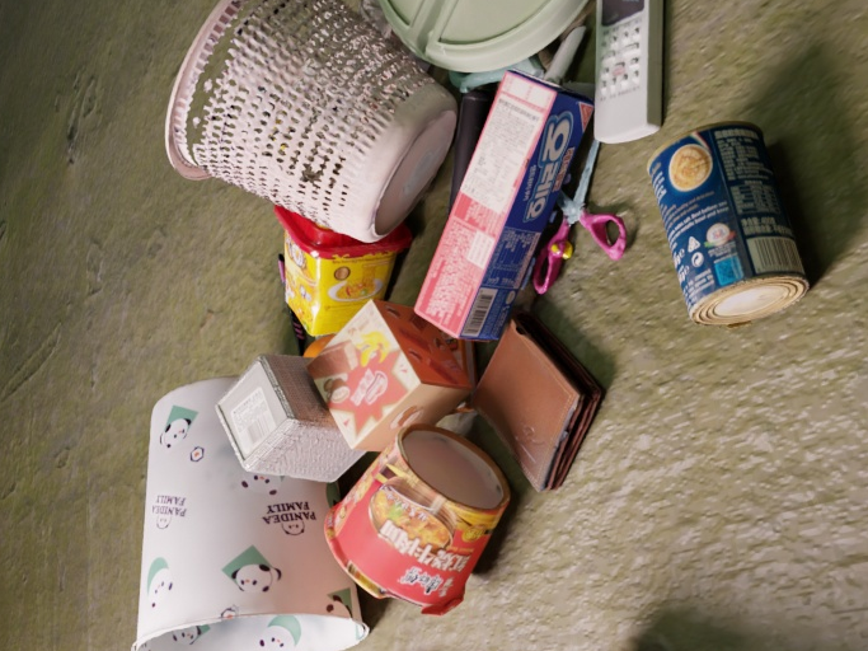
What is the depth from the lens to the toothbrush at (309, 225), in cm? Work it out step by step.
Opposite edges: (279, 207), (306, 332)
Real span parallel to the image plane ≈ 14.1 cm
Span in the image = √((306 - 279)² + (332 - 207)²) = 128 px
Focal length ≈ 1170 px
Depth = focal length · real span / span in the image = 1170 · 14.1 / 128 = 128.9 cm
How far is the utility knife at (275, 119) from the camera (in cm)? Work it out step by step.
Opposite edges: (273, 82), (283, 160)
Real span parallel to the image plane ≈ 8.2 cm
Span in the image = √((283 - 273)² + (160 - 82)²) = 79 px
Depth = focal length · real span / span in the image = 1170 · 8.2 / 79 = 121.4 cm
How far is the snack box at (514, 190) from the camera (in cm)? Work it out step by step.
Opposite edges: (554, 84), (452, 336)
Real span parallel to the image plane ≈ 21.3 cm
Span in the image = √((554 - 452)² + (336 - 84)²) = 272 px
Depth = focal length · real span / span in the image = 1170 · 21.3 / 272 = 91.6 cm
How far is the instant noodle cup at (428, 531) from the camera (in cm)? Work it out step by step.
Opposite edges: (455, 434), (376, 597)
Real span parallel to the image plane ≈ 15.3 cm
Span in the image = √((455 - 376)² + (597 - 434)²) = 181 px
Depth = focal length · real span / span in the image = 1170 · 15.3 / 181 = 98.9 cm
